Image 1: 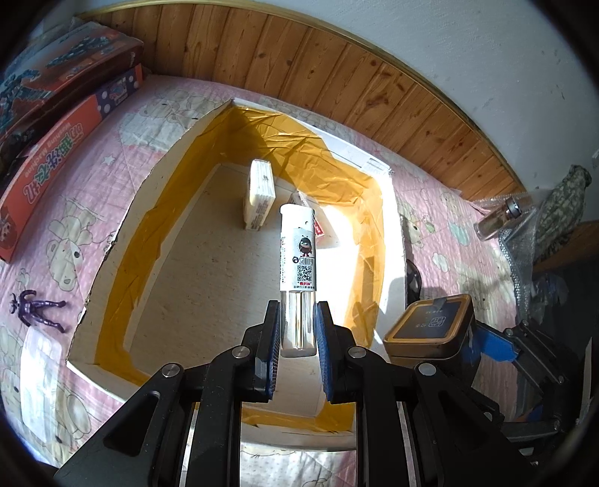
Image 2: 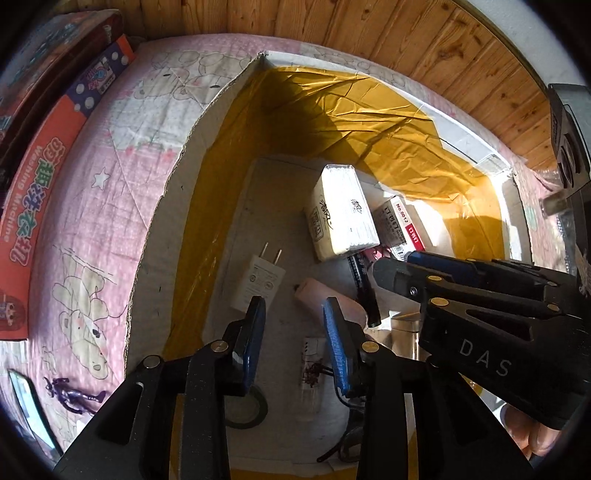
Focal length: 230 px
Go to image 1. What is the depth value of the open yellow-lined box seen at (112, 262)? 4.7 inches
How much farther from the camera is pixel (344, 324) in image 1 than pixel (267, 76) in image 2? 5.6 inches
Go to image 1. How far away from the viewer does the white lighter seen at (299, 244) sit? 4.7 inches
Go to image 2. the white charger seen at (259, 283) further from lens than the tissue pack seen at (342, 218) Yes
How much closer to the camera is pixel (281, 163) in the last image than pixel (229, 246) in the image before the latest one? 2.5 inches
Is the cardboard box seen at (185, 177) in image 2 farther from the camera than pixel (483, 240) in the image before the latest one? No
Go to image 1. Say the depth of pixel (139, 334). 7.3 inches
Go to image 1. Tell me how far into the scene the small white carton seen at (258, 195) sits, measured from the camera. 9.3 inches
